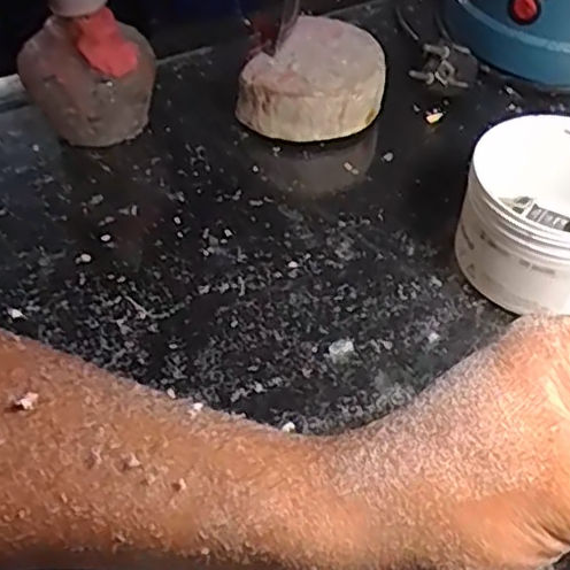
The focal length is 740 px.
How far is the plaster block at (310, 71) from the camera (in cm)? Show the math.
Edge pixels: (239, 79), (385, 79)
True size ≈ 9.2 cm
Size in the image = 385 - 239 = 146 px
Distance from the camera = focal length * true size / size in the image = 740 * 9.2 / 146 = 46.6 cm
